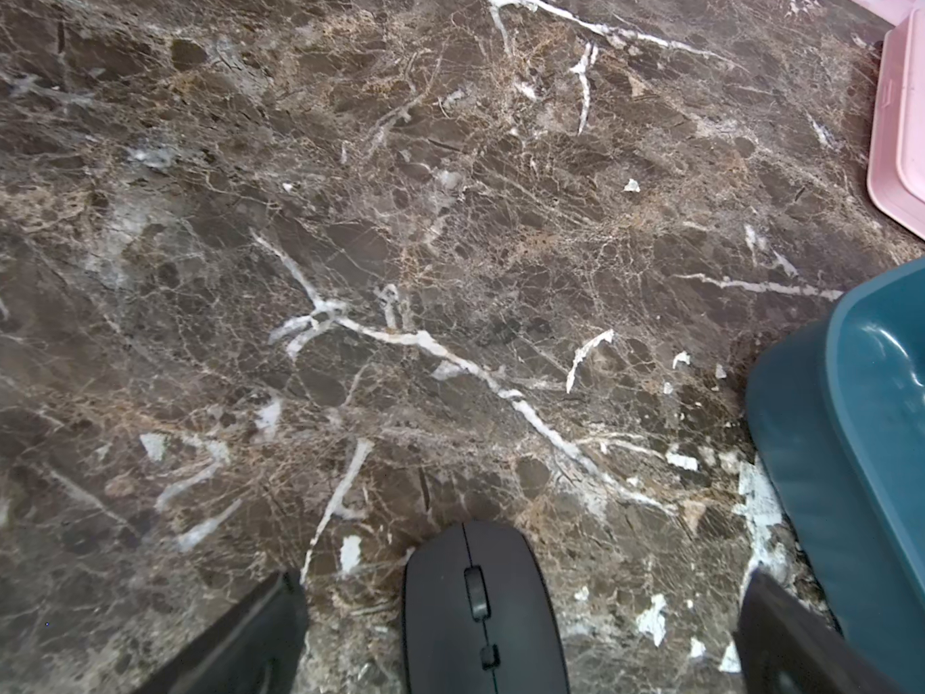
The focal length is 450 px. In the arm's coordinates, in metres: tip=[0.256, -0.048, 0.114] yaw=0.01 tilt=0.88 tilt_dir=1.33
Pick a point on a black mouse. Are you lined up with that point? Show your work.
Black mouse: pixel (488, 637)
Spot straight below the gripper: (453, 565)
Error right in the image ≈ 0.013 m
Error up in the image ≈ -0.021 m
Image right, in the arm's axes = (cos(yaw), sin(yaw)) = (cos(0.01), sin(0.01)) = (1.000, 0.010)
Image up, in the arm's axes = (-sin(yaw), cos(yaw)) = (-0.010, 1.000)
Move = error right * image right + error up * image up = 0.013 * (1.000, 0.010) + (-0.021) * (-0.010, 1.000) = (0.013, -0.021) m
Goal = tip + move = (0.256, -0.048) + (0.013, -0.021) = (0.269, -0.069) m
Distance to move = sqrt(0.013^2 + (-0.021)^2) = 0.025 m
Lined up (within 0.02 m)? 0.025 >= 0.02, so no
